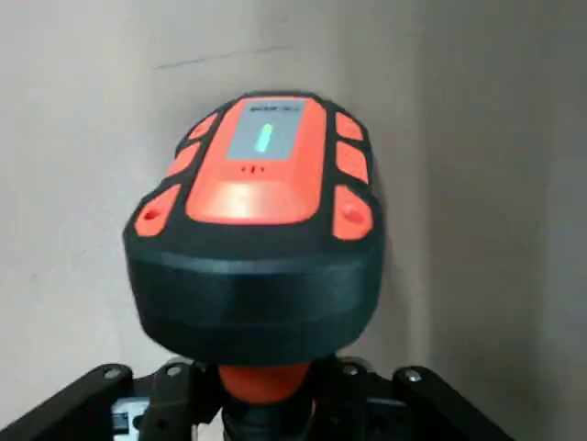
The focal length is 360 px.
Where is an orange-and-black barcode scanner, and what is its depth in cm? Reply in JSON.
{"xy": [253, 247], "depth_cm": 7.9}
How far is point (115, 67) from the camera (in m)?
0.153
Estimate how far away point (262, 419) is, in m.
0.109
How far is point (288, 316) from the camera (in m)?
0.078
